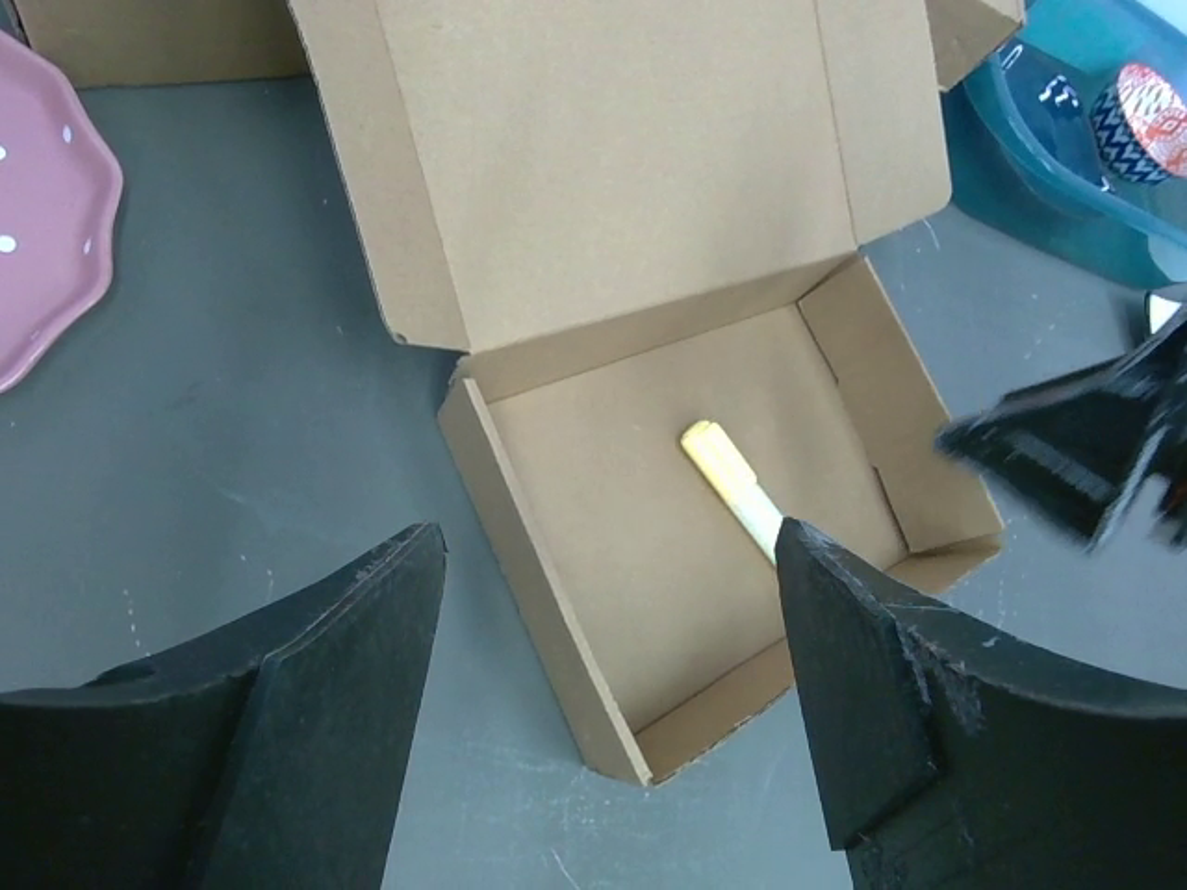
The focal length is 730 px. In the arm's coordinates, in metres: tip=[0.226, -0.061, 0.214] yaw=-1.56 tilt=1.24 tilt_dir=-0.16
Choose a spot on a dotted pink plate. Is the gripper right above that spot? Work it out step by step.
Dotted pink plate: at (60, 171)
Where the gripper would land: (417, 622)
Gap right in the picture ≈ -0.166 m
Gap up in the picture ≈ 0.176 m
Picture right, in the arm's axes = (cos(yaw), sin(yaw)) = (cos(-1.56), sin(-1.56)) = (0.011, -1.000)
Picture up, in the arm's axes = (-sin(yaw), cos(yaw)) = (1.000, 0.011)
Move = gap right × picture right + gap up × picture up = -0.166 × (0.011, -1.000) + 0.176 × (1.000, 0.011) = (0.174, 0.168) m
Goal = tip + move = (0.226, -0.061) + (0.174, 0.168) = (0.400, 0.107) m
Distance to move = √(0.174² + 0.168²) = 0.242 m
Lined up (within 0.02 m)? 0.242 ≥ 0.02, so no
